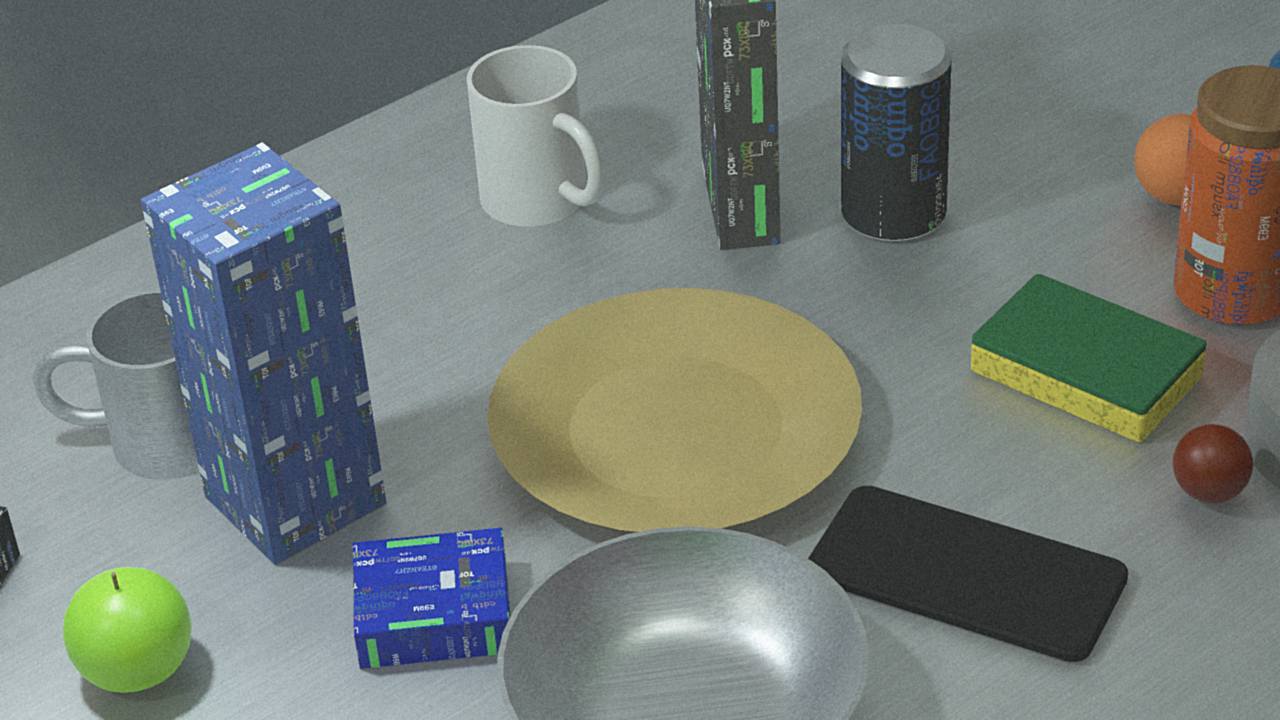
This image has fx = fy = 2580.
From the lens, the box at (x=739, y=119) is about 154 cm away.
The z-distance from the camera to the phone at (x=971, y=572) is 136 cm.
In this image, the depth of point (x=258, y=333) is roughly 131 cm.
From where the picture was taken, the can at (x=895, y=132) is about 154 cm away.
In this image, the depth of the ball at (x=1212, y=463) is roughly 138 cm.
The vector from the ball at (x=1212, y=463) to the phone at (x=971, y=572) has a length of 14 cm.
